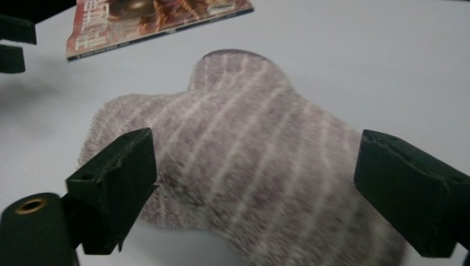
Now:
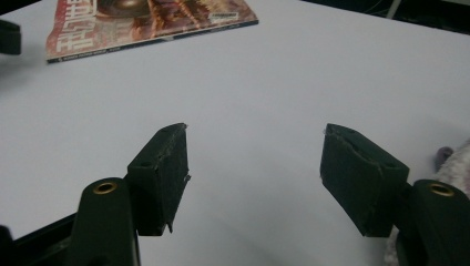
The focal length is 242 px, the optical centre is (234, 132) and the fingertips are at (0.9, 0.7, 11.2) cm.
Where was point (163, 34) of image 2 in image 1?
[166, 28]
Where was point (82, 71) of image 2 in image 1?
[96, 64]
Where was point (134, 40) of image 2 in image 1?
[141, 35]
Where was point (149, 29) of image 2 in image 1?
[153, 24]
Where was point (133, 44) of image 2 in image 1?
[140, 39]
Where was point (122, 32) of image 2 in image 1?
[130, 29]
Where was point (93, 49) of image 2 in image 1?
[106, 45]
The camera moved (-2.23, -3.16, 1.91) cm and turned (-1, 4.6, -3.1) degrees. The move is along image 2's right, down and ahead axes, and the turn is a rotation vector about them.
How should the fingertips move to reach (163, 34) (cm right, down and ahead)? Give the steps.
Same point in image 1: (166, 28)
Lens distortion: small
Without the rotation = (166, 28) rotated by (1, -4.6, 3.1) degrees = (150, 16)
Disparity in y = 16 - 34 = -18 px
Pixels from centre = 16 - 132 = -116 px
Depth = (focal length × move down - pixels from centre × move ahead) / disparity = (242 × (-3.16) - (-116) × 1.91) / (-18) = (-764.72 - (-221.56)) / (-18) = -543.16 / (-18) = 30.2 cm
Right of the camera = (x - centre x) × depth / focal length = (163 - 234) × 30.2 / 242 = -8.9 cm
Down from the camera = (y - centre y) × depth / focal length = (34 - 132) × 30.2 / 242 = -12.2 cm
From the fingertips = (right, down, depth) - fingertips = (-8.9, -12.2, 30.2) - (0.9, 0.7, 11.2) = (-9.8, -12.9, 19.0) cm
Between the fingers? no
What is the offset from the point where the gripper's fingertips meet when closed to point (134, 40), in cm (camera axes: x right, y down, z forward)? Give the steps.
Same point in image 1: (141, 35)
Lens distortion: small
Without the rotation = (141, 35) rotated by (1, -4.6, 3.1) degrees = (123, 21)
Disparity in y = 21 - 40 = -19 px
Pixels from centre = 21 - 132 = -111 px
Depth = (focal length × move down - pixels from centre × move ahead) / disparity = (242 × (-3.16) - (-111) × 1.91) / (-19) = (-764.72 - (-212.01)) / (-19) = -552.71 / (-19) = 29.1 cm
Right of the camera ≈ -12.1 cm
Down from the camera ≈ -11.2 cm
From the fingertips = (right, down, depth) - fingertips = (-12.1, -11.2, 29.1) - (0.9, 0.7, 11.2) = (-13.0, -11.9, 17.9) cm
Between the fingers? no
